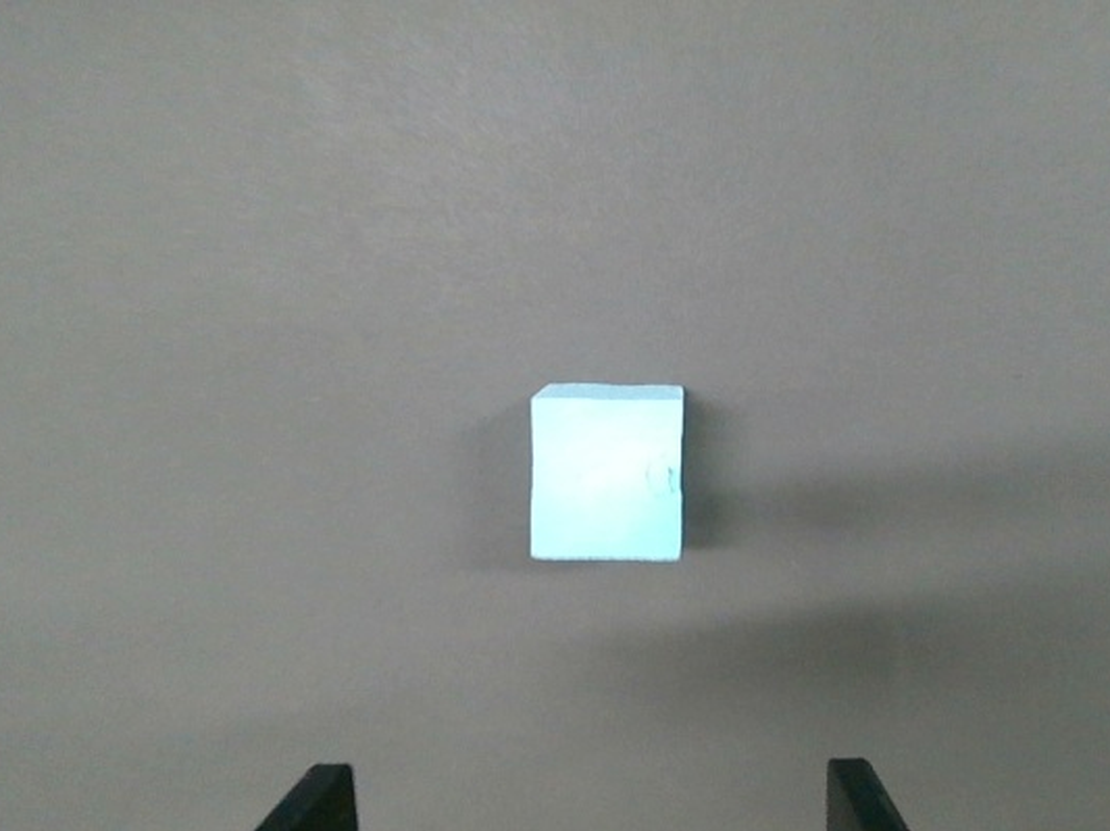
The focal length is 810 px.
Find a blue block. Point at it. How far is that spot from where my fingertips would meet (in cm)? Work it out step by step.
Where the fingertips would meet: pixel (595, 814), depth ≈ 16.4 cm
Blue block: pixel (604, 438), depth ≈ 29.7 cm
Forward = object depth - fingertip depth = 29.7 - 16.4 = 13.3 cm
Right of the fingertips ≈ -0.5 cm
Down from the fingertips ≈ -8.8 cm
Distance = √(forward² + right² + down²) = √(13.3² + (-0.5)² + (-8.8)²) = 16.0 cm
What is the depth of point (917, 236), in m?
0.34
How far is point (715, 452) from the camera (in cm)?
36.1
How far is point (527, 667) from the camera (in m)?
0.39
